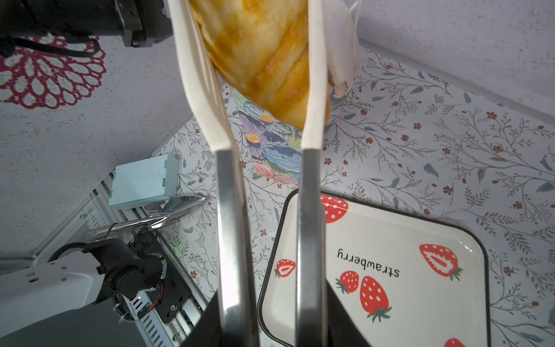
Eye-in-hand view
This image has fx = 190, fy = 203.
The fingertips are thirty-two centimetres off the work surface.
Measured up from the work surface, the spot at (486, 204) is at zero centimetres.
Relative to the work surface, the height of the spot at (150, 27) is thirty-two centimetres.
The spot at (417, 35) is four centimetres above the work surface.
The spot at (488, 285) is two centimetres above the work surface.
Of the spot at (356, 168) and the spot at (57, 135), the spot at (356, 168) is lower.
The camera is forty-three centimetres above the work surface.
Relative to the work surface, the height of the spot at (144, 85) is ten centimetres.
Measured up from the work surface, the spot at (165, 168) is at four centimetres.
